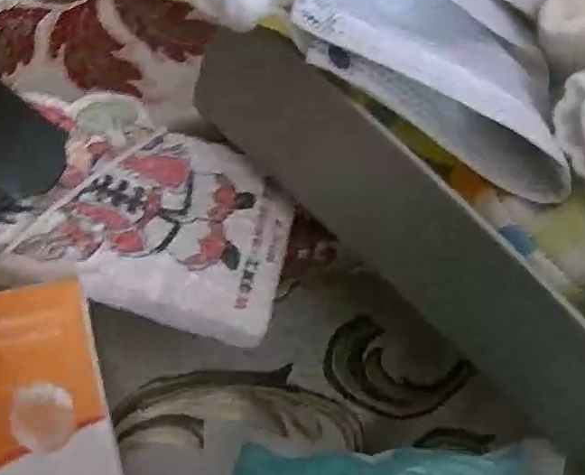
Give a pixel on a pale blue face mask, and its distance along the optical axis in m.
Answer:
(434, 15), 0.143 m

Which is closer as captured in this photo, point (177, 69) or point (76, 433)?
point (76, 433)

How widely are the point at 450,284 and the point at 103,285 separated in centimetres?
7.7

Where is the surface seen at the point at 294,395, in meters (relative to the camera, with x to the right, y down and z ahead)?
(0.000, 0.044, 0.185)

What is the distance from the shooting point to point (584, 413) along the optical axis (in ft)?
0.435

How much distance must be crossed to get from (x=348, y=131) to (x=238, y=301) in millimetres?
46

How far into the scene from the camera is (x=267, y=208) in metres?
0.172

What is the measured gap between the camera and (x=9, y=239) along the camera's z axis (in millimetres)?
143

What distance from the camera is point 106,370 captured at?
0.554 feet

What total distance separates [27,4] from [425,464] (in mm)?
189

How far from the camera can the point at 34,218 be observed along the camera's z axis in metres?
0.148

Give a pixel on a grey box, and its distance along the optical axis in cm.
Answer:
(424, 267), 14.7 cm

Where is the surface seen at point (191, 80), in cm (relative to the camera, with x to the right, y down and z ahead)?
(-3.6, -5.6, 23.1)

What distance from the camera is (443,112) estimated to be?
0.147m

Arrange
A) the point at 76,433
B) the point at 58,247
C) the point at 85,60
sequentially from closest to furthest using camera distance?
1. the point at 76,433
2. the point at 58,247
3. the point at 85,60

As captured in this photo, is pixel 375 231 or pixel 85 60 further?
pixel 85 60

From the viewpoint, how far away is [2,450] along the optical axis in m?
0.116

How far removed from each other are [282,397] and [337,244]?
0.047 m

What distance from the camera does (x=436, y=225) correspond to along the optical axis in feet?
0.454
